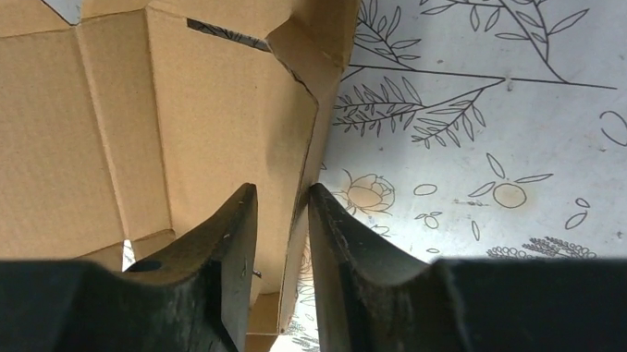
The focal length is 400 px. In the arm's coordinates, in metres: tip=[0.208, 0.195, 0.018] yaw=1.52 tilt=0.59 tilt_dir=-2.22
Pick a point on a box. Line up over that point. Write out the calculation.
Box: pixel (82, 132)
Where the gripper would land: (288, 183)
Offset right in the picture ≈ -0.078 m
Offset up in the picture ≈ 0.015 m
Picture right, in the arm's axes = (cos(yaw), sin(yaw)) = (cos(1.52), sin(1.52)) = (0.051, 0.999)
Picture up, in the arm's axes = (-sin(yaw), cos(yaw)) = (-0.999, 0.051)
Move = offset right × picture right + offset up × picture up = -0.078 × (0.051, 0.999) + 0.015 × (-0.999, 0.051) = (-0.019, -0.077) m
New position = tip + move = (0.208, 0.195) + (-0.019, -0.077) = (0.189, 0.118) m
Distance to move = √((-0.019)² + (-0.077)²) = 0.079 m
Lined up before the move (within 0.02 m)? 0.079 ≥ 0.02, so no
